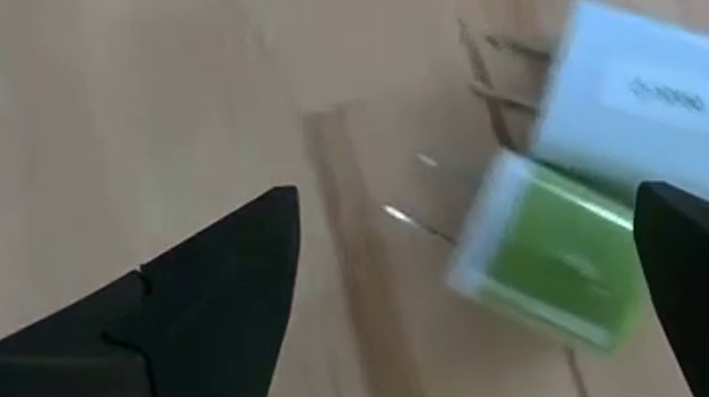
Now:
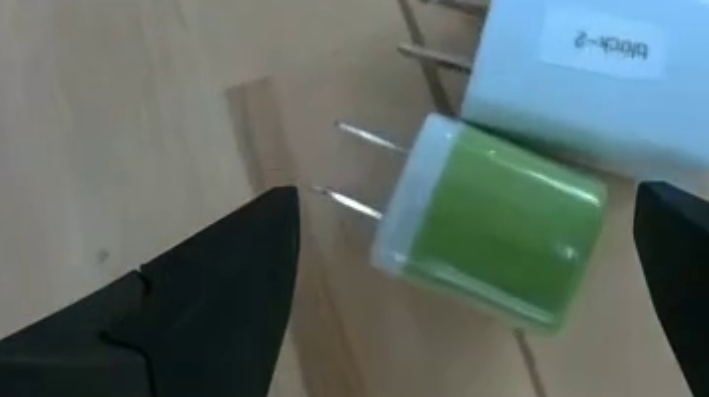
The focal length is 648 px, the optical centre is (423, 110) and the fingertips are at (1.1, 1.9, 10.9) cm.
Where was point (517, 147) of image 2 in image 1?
[581, 184]
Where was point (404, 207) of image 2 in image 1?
[476, 236]
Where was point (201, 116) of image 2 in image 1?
[278, 138]
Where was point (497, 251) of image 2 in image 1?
[562, 278]
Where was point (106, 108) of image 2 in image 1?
[190, 125]
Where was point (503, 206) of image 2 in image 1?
[569, 238]
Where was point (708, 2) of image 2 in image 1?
out of view
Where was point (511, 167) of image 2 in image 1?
[576, 202]
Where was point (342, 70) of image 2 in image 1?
[410, 102]
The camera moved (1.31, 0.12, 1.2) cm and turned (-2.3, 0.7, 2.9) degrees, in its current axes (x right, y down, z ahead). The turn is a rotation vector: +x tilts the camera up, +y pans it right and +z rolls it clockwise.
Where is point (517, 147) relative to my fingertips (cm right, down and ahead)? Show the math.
Match in image 1: (581, 184)
Lens distortion: small
Corrected for the turn = (581, 184) rotated by (2.3, -0.7, -2.9) degrees = (575, 150)
Parallax in x = 575 - 517 = 58 px
Pixels from centre = 575 - 423 = 152 px
Depth = (focal length * move right - pixels from centre * move ahead) / parallax = (648 * 1.31 - 152 * 1.2) / 58 = (848.88 - 182.4) / 58 = 666.48 / 58 = 11.5 cm
Right of the camera = (x - centre x) * depth / focal length = (517 - 423) * 11.5 / 648 = 1.7 cm
Down from the camera = (y - centre y) * depth / focal length = (147 - 110) * 11.5 / 648 = 0.7 cm
Offset = (right, down, depth) - fingertips = (1.7, 0.7, 11.5) - (1.1, 1.9, 10.9) = (0.6, -1.2, 0.6) cm
Between the fingers? maybe
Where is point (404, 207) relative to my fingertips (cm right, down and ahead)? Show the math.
Match in image 1: (476, 236)
Lens distortion: small
Corrected for the turn = (476, 236) rotated by (2.3, -0.7, -2.9) degrees = (473, 206)
Parallax in x = 473 - 404 = 69 px
Pixels from centre = 473 - 423 = 50 px
Depth = (focal length * move right - pixels from centre * move ahead) / parallax = (648 * 1.31 - 50 * 1.2) / 69 = (848.88 - 60) / 69 = 788.88 / 69 = 11.4 cm
Right of the camera = (x - centre x) * depth / focal length = (404 - 423) * 11.4 / 648 = -0.3 cm
Down from the camera = (y - centre y) * depth / focal length = (207 - 110) * 11.4 / 648 = 1.7 cm
Offset = (right, down, depth) - fingertips = (-0.3, 1.7, 11.4) - (1.1, 1.9, 10.9) = (-1.4, -0.2, 0.5) cm
Between the fingers? yes
